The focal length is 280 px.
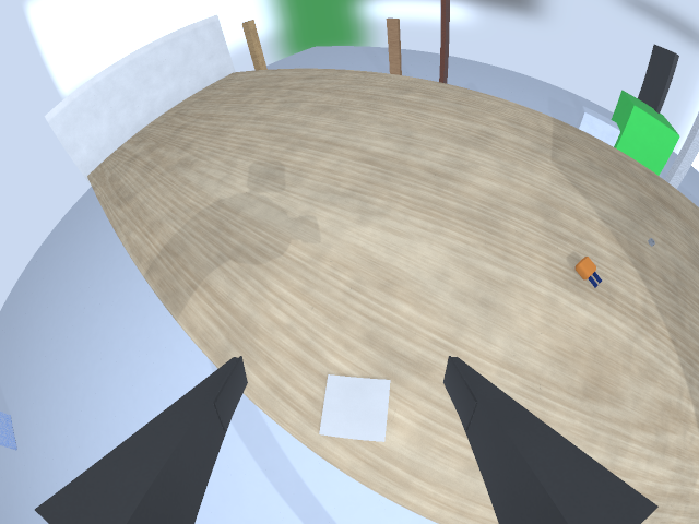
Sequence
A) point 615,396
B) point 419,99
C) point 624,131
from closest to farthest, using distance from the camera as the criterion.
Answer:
point 615,396 < point 419,99 < point 624,131

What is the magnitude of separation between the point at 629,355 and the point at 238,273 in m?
0.495

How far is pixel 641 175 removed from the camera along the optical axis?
359 millimetres

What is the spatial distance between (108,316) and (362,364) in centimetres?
187.2

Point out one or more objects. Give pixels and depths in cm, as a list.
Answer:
- tile [355,408]: 21.8 cm
- plug [588,270]: 24.5 cm

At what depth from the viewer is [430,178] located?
38.1 centimetres

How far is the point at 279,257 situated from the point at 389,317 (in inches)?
5.97

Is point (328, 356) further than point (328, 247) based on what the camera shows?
No

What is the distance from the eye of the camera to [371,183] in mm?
386

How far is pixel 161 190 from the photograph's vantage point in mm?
471

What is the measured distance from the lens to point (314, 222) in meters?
0.354

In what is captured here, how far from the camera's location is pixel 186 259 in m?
0.347

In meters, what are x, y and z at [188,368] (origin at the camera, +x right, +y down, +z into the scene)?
(-0.741, 0.490, 1.051)

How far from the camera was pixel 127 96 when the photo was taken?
2.229 feet

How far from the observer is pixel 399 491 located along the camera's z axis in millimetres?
172

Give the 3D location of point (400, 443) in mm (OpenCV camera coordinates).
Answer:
(43, 156, 197)

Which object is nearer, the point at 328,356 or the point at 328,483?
the point at 328,356

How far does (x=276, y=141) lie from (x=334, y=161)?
157 millimetres
